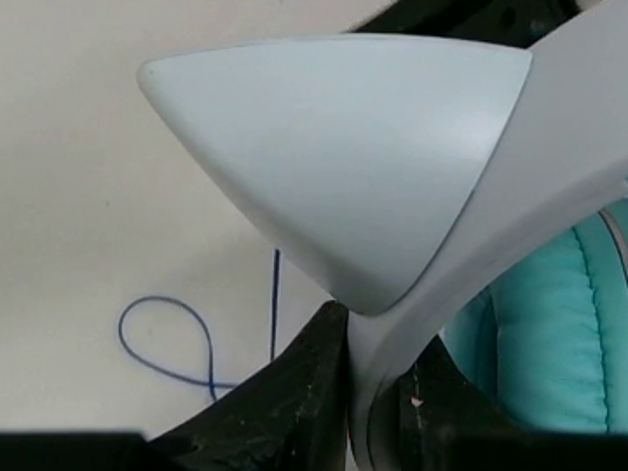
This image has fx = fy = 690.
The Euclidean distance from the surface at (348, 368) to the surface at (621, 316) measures 2 inches.
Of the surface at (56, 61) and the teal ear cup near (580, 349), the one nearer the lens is the teal ear cup near (580, 349).
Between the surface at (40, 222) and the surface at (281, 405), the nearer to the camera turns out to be the surface at (281, 405).
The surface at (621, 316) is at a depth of 4 inches.
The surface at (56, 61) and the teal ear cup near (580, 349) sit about 18 inches from each other.
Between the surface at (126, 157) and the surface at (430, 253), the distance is 17 inches.
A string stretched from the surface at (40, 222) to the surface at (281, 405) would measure 15 inches.
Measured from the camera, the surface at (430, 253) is 3 inches away.
